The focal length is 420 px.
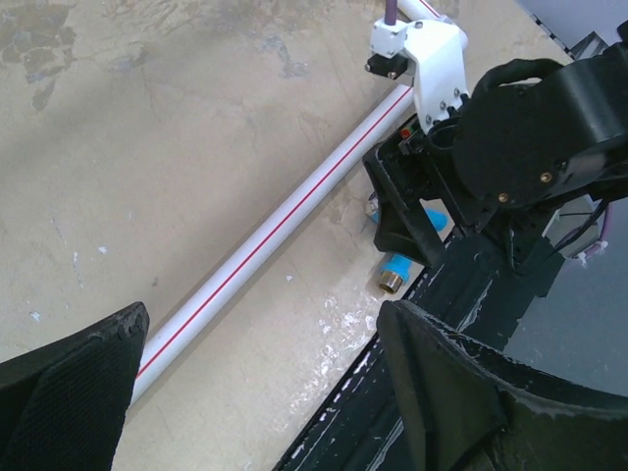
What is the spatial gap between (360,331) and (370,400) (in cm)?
6.2

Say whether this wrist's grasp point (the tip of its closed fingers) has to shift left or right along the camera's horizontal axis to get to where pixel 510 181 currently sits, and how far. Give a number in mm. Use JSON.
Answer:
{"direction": "right", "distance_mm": 104}

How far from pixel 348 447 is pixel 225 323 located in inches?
6.00

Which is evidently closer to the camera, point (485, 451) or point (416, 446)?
point (485, 451)

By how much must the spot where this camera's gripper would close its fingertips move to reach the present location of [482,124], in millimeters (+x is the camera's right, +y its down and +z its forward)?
(93, -78, 53)

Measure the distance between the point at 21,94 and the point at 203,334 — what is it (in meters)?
0.27

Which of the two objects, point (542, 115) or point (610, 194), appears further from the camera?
point (610, 194)

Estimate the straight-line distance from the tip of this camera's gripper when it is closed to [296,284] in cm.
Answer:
24.6

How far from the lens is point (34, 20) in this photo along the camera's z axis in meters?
0.38

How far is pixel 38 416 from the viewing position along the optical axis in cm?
7.8

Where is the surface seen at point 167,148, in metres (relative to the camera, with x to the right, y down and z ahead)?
(-0.138, -0.081, 0.388)

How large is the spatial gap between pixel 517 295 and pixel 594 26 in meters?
0.44

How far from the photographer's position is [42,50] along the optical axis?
0.38 metres

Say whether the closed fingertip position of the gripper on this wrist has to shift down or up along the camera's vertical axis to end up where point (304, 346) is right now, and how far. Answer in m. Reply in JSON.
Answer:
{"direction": "down", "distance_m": 0.074}

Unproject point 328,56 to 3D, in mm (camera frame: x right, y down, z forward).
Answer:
(15, -201, 476)

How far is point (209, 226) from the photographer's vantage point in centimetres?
38.2

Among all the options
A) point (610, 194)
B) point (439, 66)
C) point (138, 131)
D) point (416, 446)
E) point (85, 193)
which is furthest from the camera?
point (610, 194)

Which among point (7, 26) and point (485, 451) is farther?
point (7, 26)

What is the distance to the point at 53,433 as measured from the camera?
0.08 metres

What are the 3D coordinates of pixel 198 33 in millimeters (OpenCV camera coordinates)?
(-120, -209, 432)

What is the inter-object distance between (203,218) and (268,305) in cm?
9.9

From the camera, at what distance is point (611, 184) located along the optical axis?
393 mm

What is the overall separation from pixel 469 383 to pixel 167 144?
14.35 inches

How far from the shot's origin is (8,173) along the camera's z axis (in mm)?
339

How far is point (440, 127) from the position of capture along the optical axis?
289mm

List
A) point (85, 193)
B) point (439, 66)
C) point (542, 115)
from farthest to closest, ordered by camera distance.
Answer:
point (85, 193) > point (439, 66) > point (542, 115)

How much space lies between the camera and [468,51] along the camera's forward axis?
54.9 cm
